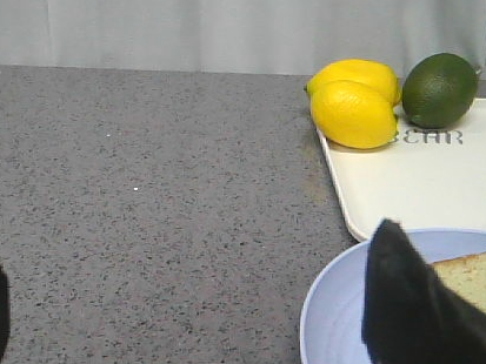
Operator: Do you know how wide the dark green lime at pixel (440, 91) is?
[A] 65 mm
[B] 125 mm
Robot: [A] 65 mm
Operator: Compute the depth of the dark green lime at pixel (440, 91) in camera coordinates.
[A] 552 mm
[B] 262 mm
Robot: [A] 552 mm
